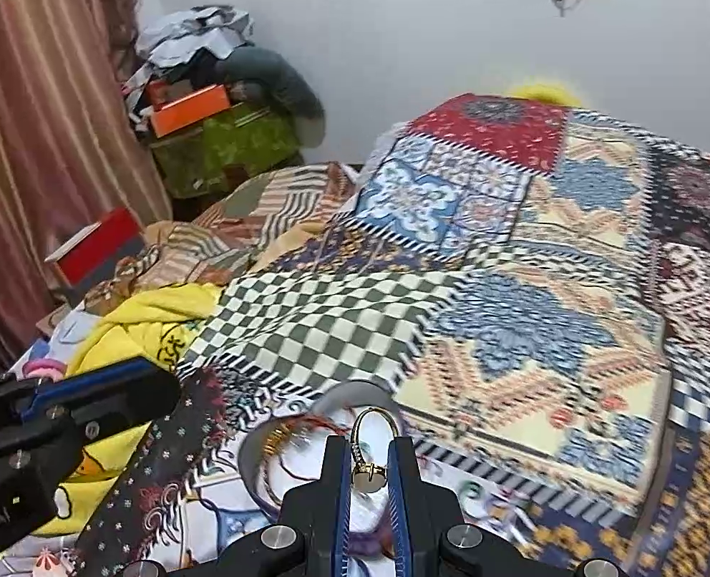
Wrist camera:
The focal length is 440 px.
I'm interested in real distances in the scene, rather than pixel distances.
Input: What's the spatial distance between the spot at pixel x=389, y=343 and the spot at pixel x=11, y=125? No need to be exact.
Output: roughly 72 in
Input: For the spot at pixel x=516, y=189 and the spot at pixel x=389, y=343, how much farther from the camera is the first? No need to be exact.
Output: roughly 11 in
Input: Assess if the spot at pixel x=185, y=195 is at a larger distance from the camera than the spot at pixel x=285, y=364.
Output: yes
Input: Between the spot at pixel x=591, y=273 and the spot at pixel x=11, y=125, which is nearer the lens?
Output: the spot at pixel x=591, y=273
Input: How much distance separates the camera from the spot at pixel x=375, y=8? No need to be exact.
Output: roughly 52 in
